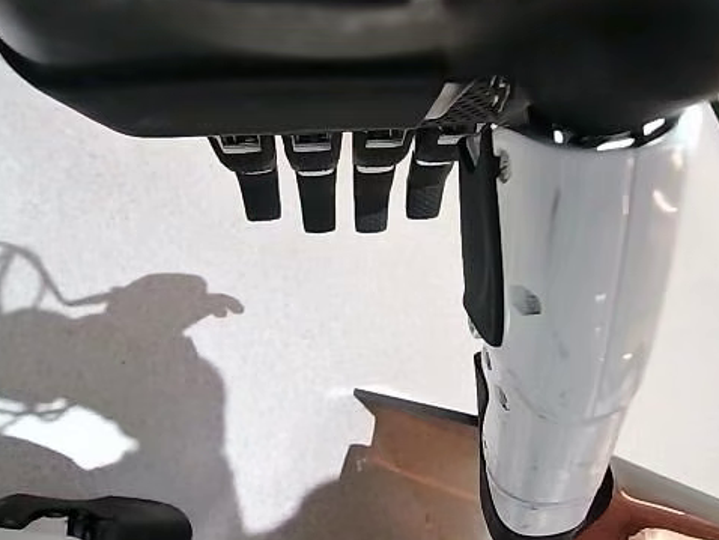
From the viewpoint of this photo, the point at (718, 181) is 1.287 meters away.
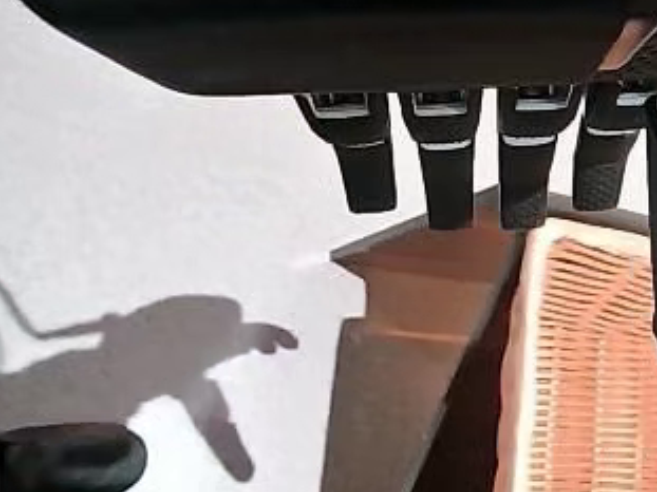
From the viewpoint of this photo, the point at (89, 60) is 0.668 meters away.
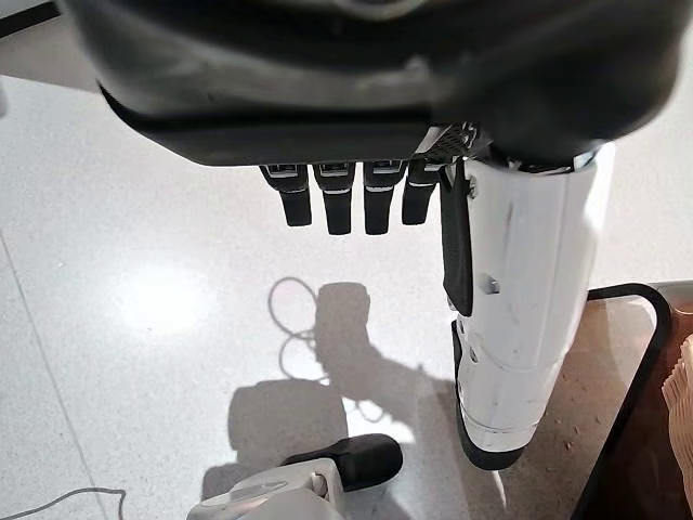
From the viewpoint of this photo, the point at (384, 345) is 0.564 meters away.
